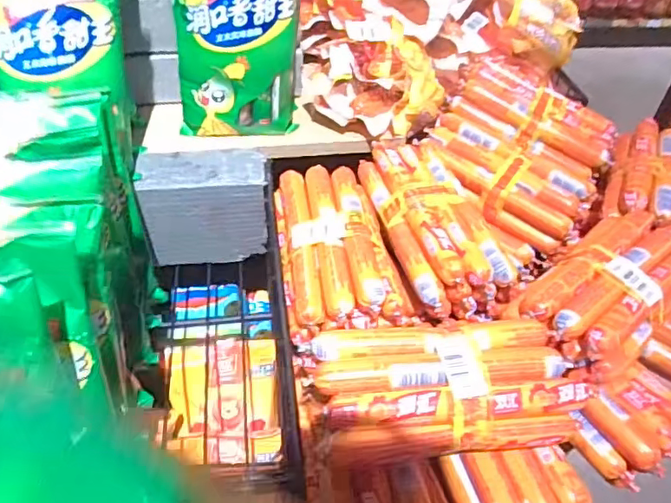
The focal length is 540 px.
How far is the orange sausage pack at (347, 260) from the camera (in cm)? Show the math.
Opposite edges: (320, 164), (343, 328)
Actual span ≈ 12.7 cm
Span in pixels = √((343 - 320)² + (328 - 164)²) = 166 px
Distance from the camera = focal length · actual span / span in pixels = 540 · 12.7 / 166 = 41.3 cm
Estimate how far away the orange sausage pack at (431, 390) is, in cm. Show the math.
Opposite edges: (310, 406), (591, 388)
Actual span ≈ 17.2 cm
Span in pixels = √((591 - 310)² + (406 - 388)²) = 282 px
Distance from the camera = focal length · actual span / span in pixels = 540 · 17.2 / 282 = 32.9 cm
